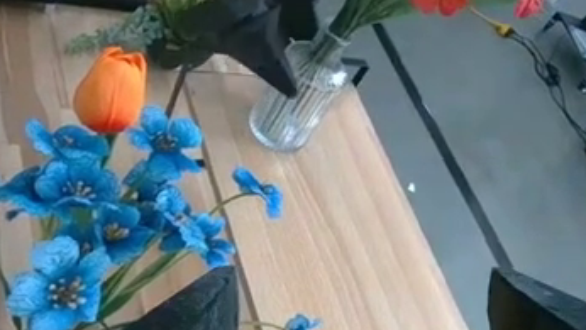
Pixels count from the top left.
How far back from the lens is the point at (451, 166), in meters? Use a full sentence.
Looking through the camera, the point at (451, 166) is about 2.311 meters away.
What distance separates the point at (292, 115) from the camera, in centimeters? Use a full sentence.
The point at (292, 115) appears at a camera distance of 49.1 centimeters.
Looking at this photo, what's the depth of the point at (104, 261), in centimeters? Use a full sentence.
The point at (104, 261) is at a depth of 19.6 centimeters.
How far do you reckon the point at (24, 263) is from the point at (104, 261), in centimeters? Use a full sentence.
Going straight from the point at (24, 263) to the point at (104, 261) covers 36.7 centimeters.
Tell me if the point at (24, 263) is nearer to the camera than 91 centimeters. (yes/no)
yes
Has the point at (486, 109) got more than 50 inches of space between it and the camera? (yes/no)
yes
